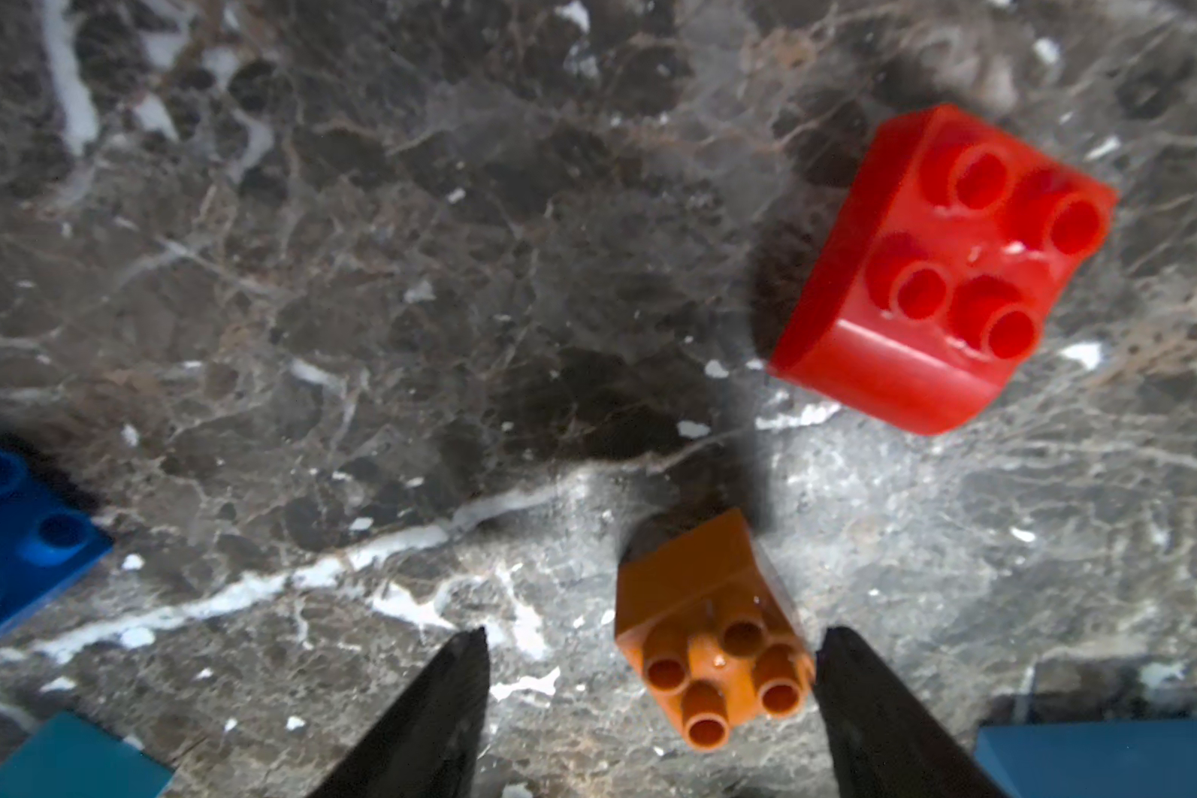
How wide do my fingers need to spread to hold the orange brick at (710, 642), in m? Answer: Somewhere near 0.031 meters.
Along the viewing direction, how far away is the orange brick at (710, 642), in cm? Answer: It's about 9.7 centimeters away.
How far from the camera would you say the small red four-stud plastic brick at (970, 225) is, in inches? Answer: I'd estimate 3.0 inches.
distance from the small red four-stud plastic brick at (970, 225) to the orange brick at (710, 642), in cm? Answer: It comes to 8.1 centimeters.
